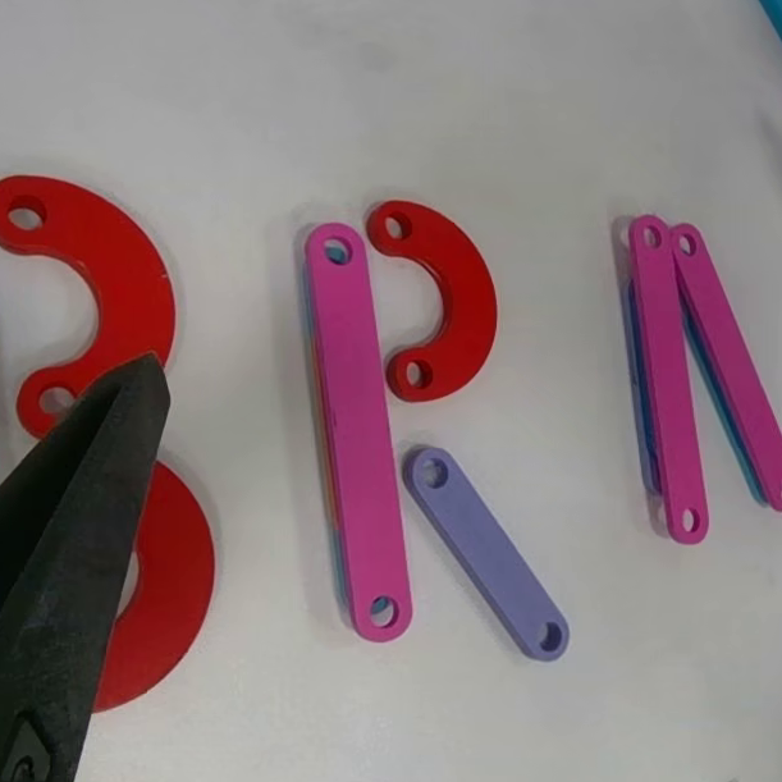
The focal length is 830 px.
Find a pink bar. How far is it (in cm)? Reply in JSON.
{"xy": [339, 280], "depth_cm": 26.1}
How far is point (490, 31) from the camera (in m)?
0.320
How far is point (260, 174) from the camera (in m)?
0.264
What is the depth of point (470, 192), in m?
0.304
